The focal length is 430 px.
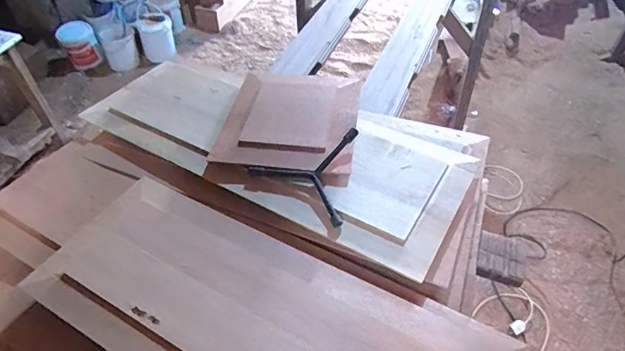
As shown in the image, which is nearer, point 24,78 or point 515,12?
point 24,78

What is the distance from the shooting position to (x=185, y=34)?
2.40 metres

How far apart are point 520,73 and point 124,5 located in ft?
6.50

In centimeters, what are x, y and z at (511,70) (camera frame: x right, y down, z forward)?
(98.4, -52.2, 213.5)

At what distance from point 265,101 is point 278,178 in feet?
0.51

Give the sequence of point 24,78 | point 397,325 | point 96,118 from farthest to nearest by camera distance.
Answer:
point 24,78 > point 96,118 > point 397,325

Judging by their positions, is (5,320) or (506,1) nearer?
(5,320)

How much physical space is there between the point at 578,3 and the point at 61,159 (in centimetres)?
230.2

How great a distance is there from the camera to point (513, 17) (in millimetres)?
2064

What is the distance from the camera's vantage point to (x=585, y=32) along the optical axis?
2115mm

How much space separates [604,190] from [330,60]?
1.32 metres

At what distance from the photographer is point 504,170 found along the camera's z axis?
1.75 metres

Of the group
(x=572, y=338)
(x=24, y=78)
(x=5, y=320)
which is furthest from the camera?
(x=24, y=78)

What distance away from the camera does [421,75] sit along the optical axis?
2.15 meters

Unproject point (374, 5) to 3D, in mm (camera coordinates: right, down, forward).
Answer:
(348, -951, 2405)

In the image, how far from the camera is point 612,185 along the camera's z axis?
5.639 feet

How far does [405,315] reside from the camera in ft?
1.56

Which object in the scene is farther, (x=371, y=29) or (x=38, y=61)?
(x=371, y=29)

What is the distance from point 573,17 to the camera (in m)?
2.09

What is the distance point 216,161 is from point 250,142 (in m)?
0.06

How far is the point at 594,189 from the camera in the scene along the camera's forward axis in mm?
1711

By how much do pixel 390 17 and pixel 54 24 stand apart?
169.6 centimetres

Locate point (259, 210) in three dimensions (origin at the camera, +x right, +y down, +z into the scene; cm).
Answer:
(-7.3, 4.8, 59.4)
